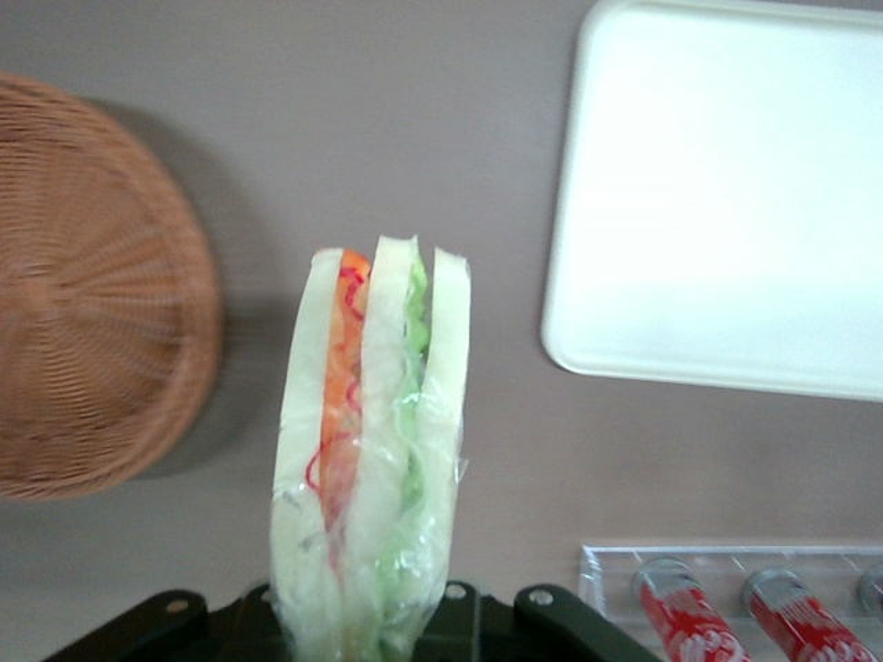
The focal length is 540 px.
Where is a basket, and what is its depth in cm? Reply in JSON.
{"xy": [82, 359], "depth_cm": 40.7}
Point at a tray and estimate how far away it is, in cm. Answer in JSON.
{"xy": [733, 207], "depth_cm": 39.2}
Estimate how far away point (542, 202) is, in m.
0.396
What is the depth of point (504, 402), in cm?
43.3
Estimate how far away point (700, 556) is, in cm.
46.3
